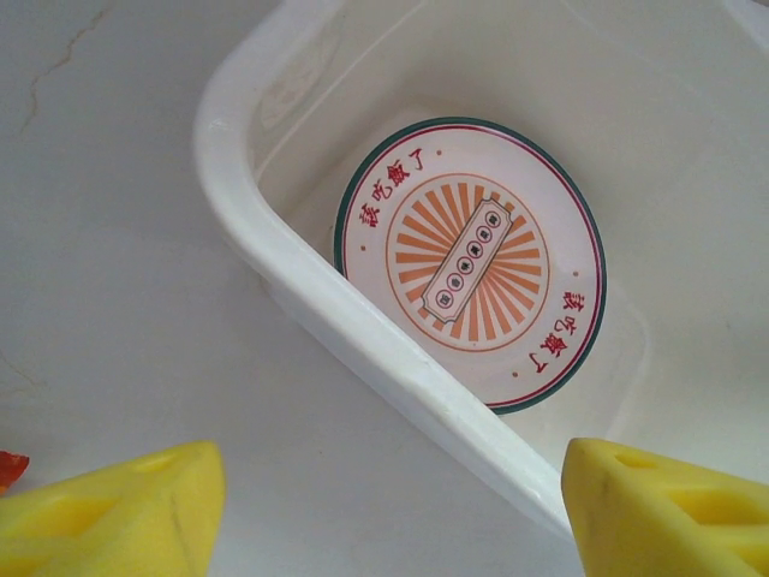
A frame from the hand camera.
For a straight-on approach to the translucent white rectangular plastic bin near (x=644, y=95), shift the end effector 14 cm right and 6 cm up.
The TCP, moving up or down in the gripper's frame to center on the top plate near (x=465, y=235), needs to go 3 cm down.
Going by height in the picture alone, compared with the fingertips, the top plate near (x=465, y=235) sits higher.
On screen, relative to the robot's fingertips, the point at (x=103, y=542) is lower.
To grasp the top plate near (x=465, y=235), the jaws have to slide right.
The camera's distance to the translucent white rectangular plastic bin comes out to 25 cm.
